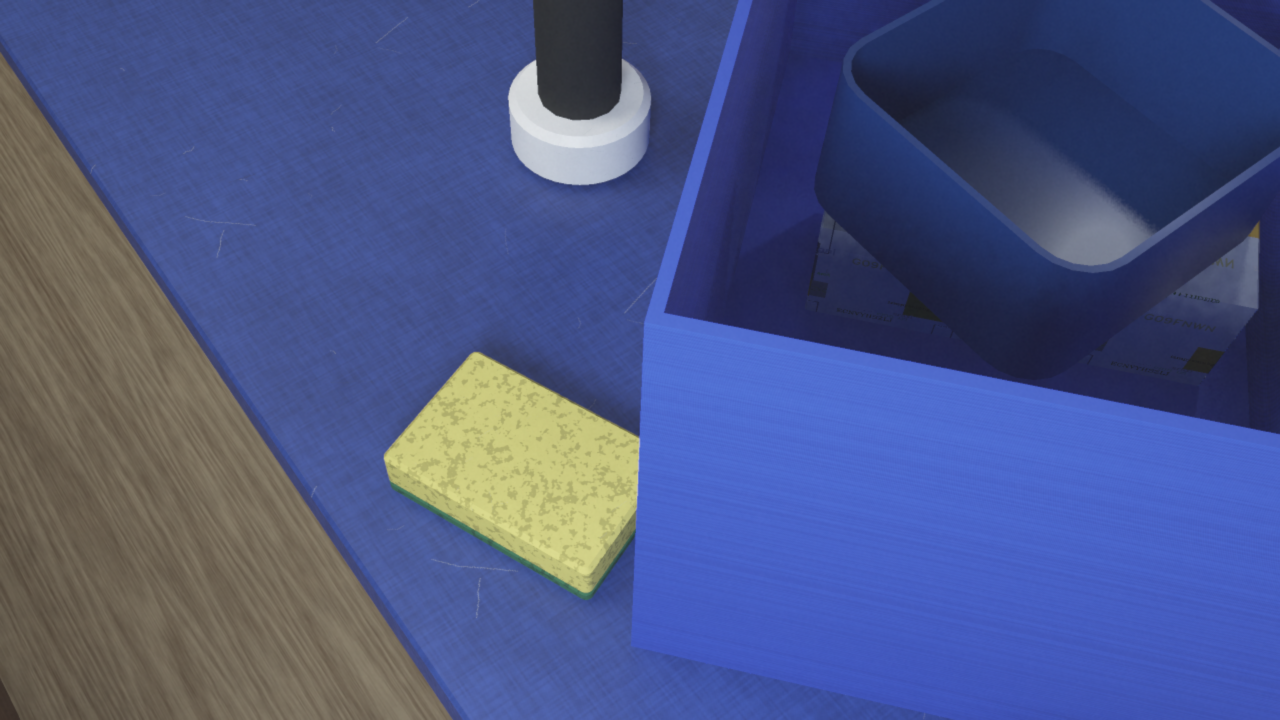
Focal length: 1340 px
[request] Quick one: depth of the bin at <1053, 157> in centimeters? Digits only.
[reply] 60.5
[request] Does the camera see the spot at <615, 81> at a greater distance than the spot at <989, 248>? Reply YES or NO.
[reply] YES
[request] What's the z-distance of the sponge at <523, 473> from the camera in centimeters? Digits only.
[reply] 57.2
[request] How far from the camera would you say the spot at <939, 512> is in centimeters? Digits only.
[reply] 42.0
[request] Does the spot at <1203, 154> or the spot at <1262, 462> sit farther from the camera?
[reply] spot at <1203, 154>
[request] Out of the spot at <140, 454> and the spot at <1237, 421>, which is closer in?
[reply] spot at <1237, 421>
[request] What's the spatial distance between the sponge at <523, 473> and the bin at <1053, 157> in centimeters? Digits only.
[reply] 27.8
